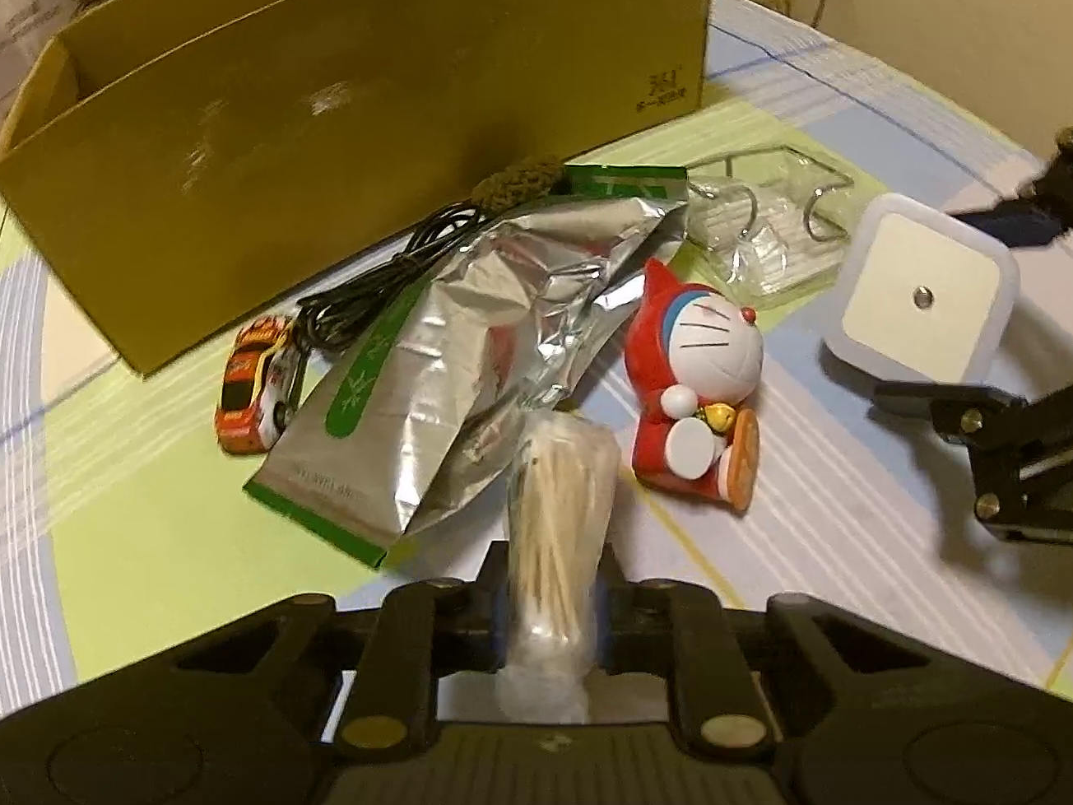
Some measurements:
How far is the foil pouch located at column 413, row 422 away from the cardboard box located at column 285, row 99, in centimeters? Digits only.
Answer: 13
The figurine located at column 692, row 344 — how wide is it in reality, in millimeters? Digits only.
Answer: 39
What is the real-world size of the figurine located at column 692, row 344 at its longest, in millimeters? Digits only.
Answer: 66
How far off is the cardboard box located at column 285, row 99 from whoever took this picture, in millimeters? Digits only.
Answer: 191
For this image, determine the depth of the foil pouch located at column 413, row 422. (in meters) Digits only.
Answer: 0.17
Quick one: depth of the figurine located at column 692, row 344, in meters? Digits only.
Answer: 0.18
